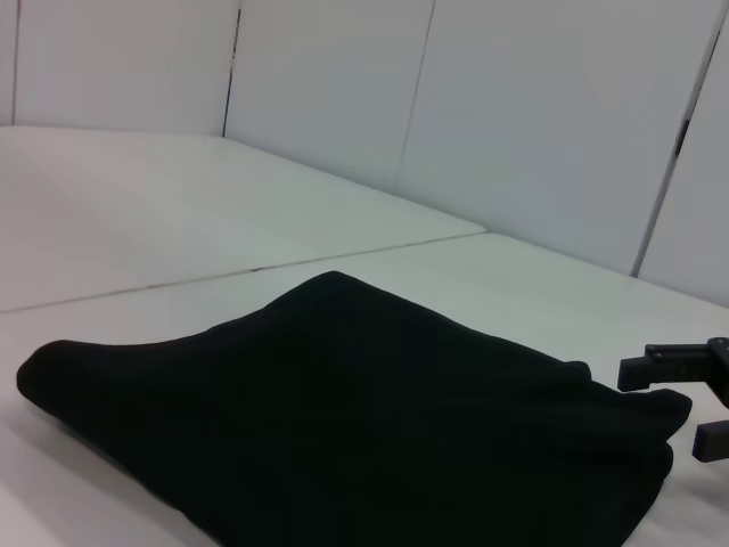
Q1. How far into the scene is the spot at pixel (x=713, y=214), counting from the camera?
Options: 57.8 in | 103.1 in | 32.4 in
A1. 32.4 in

Q2. In this photo, does the spot at pixel (x=484, y=475) lie less than 7 in from the point the shot was taken from?
Options: Yes | No
A2. No

Q3. Say the depth of the spot at pixel (x=206, y=203).
Options: 17.5 in | 31.2 in
A3. 31.2 in

Q4. which one closer to camera, the spot at pixel (x=517, y=449) or the spot at pixel (x=84, y=284)?
Options: the spot at pixel (x=517, y=449) | the spot at pixel (x=84, y=284)
A4. the spot at pixel (x=517, y=449)

Q5. Give the depth of the spot at pixel (x=576, y=490) relative to the camera.
Options: 2.4 in | 7.9 in | 4.3 in | 14.3 in
A5. 14.3 in

Q6. Quick one: depth of the spot at pixel (x=83, y=234)?
Options: 23.9 in | 16.7 in
A6. 23.9 in

